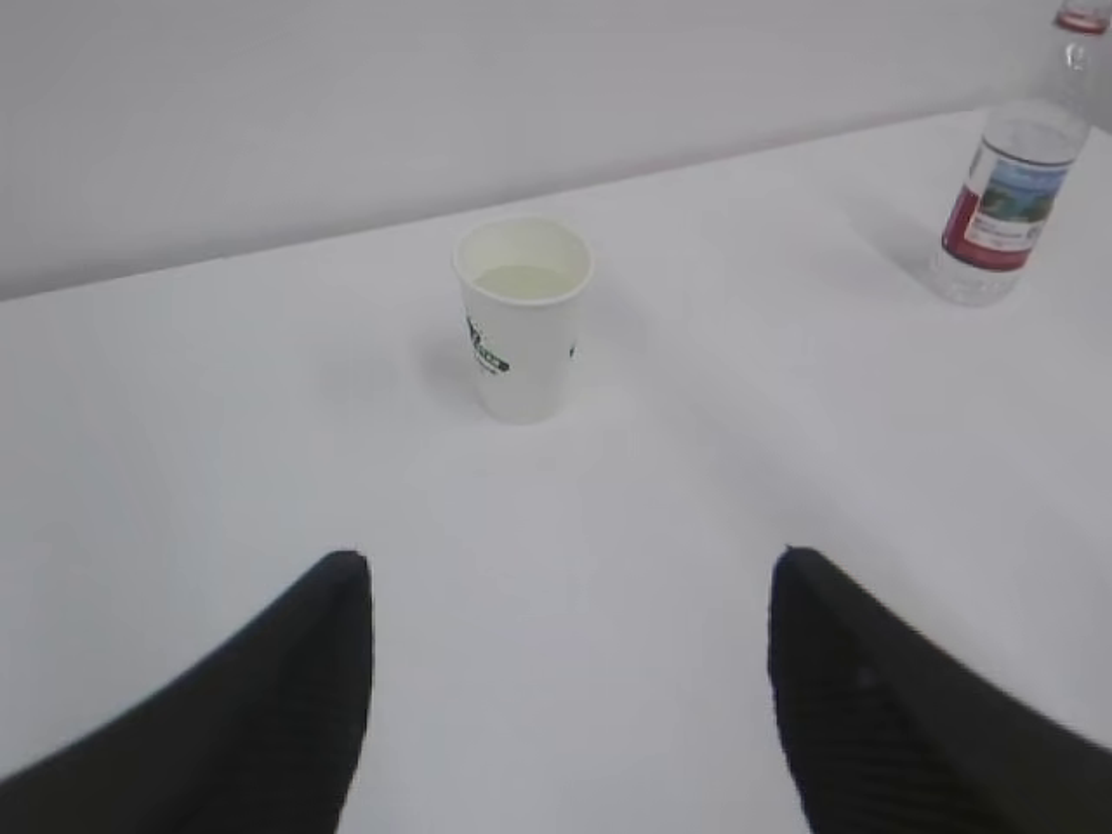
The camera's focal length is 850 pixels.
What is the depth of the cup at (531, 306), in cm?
54.0
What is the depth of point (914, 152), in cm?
83.4
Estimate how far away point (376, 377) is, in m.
0.581
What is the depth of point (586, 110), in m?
0.739
